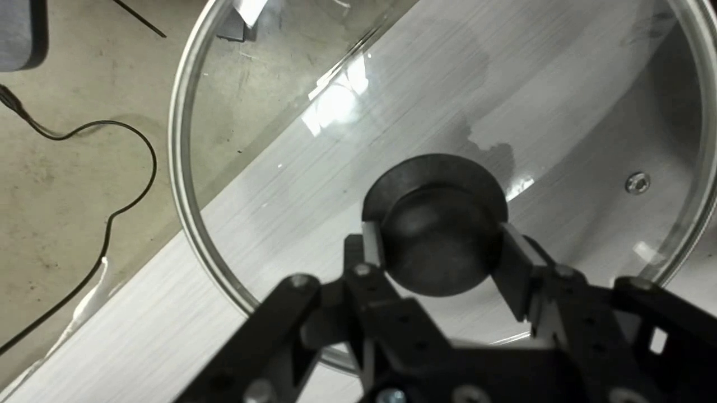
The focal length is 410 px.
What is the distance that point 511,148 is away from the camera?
0.925 feet

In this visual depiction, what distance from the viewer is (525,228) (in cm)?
30.5

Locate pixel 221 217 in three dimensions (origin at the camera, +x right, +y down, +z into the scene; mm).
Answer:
(-99, 10, 293)

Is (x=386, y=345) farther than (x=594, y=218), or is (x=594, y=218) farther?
(x=594, y=218)

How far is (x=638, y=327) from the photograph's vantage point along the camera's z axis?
116 mm

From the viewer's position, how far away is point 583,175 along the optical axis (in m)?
0.292

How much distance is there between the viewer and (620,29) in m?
0.256

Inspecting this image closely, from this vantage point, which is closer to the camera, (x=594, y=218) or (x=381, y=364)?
(x=381, y=364)

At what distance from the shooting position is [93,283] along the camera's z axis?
4.537ft

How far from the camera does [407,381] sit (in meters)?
0.082

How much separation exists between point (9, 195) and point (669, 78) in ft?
5.280

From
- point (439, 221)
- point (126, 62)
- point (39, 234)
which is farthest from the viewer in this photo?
point (39, 234)

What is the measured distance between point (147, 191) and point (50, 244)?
0.376 metres

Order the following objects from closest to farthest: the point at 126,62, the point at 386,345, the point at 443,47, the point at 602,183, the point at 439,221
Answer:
the point at 386,345, the point at 439,221, the point at 443,47, the point at 602,183, the point at 126,62

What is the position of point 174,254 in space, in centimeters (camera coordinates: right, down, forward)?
(-13.7, 3.8, 30.3)

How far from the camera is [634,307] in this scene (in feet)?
0.372

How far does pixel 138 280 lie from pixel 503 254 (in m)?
0.274

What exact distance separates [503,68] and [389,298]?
20.7cm

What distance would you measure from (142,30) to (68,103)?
0.308m

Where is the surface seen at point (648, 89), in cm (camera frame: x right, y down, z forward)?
(19.0, -7.5, 27.1)

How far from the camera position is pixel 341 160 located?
0.920 ft

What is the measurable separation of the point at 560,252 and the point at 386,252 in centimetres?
22.0

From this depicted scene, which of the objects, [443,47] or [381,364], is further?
[443,47]
